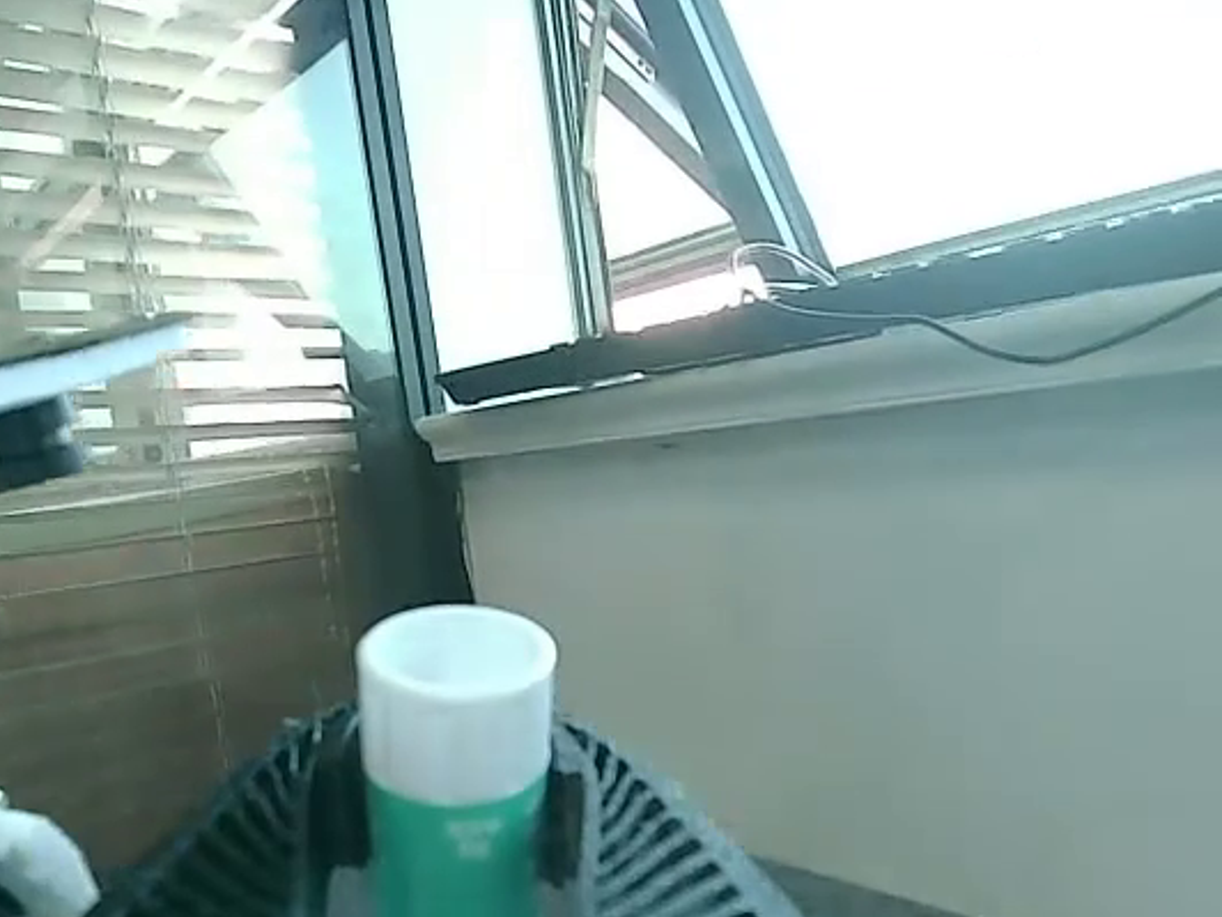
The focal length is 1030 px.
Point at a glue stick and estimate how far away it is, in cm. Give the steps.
Position in the image: (453, 904)
Edge pixels: (370, 844), (538, 844)
Size in the image = 538 - 370 = 168 px
True size ≈ 1.9 cm
Distance = focal length · true size / size in the image = 1030 · 1.9 / 168 = 11.6 cm
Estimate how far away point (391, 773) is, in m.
0.111
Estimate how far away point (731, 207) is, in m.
0.790
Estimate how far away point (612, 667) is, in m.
0.591
